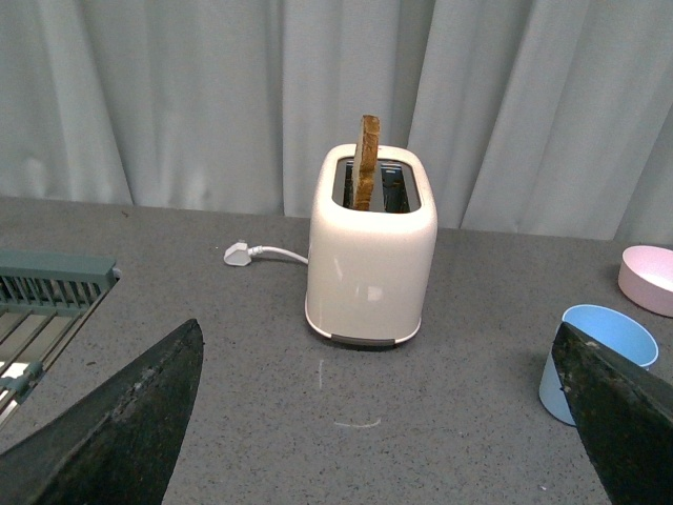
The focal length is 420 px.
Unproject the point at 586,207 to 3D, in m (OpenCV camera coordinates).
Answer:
(0.415, -0.084, 0.690)

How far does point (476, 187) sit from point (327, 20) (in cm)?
33.4

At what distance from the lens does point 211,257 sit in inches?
24.53

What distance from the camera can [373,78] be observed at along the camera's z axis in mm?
607

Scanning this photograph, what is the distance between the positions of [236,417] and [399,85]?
1.653 feet

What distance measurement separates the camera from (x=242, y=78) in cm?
62.2

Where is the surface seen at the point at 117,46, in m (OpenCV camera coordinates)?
(-0.322, -0.312, 0.613)

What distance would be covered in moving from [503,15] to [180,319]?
1.889 feet

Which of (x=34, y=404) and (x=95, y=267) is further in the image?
(x=95, y=267)

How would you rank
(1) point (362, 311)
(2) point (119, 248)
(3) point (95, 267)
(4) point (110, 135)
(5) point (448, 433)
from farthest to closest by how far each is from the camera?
(4) point (110, 135) → (2) point (119, 248) → (3) point (95, 267) → (1) point (362, 311) → (5) point (448, 433)

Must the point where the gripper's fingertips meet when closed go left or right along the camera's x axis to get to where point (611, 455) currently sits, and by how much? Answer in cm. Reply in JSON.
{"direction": "right", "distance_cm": 4.4}

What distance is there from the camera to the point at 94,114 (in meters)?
0.652

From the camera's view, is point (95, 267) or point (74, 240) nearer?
point (95, 267)

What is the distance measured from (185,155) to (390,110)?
1.133 feet

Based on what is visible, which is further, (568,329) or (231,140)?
(231,140)

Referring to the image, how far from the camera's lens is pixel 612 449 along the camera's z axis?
81 mm

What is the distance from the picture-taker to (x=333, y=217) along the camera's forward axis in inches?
15.86

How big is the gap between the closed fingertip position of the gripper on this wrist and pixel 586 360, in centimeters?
4.5

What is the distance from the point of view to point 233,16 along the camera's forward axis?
578mm

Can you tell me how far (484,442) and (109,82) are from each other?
0.707m

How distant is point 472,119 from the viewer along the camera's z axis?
0.629m

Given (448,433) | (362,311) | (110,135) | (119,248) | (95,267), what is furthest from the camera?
(110,135)

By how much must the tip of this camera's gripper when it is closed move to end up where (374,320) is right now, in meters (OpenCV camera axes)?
(0.032, 0.048, 0.349)

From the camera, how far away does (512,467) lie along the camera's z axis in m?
0.373

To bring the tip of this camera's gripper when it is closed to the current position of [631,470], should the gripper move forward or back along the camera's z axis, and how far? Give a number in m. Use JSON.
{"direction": "back", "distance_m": 0.025}

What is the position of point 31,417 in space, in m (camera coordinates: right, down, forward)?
(-0.286, 0.149, 0.390)

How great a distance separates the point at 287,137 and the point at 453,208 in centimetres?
29.9
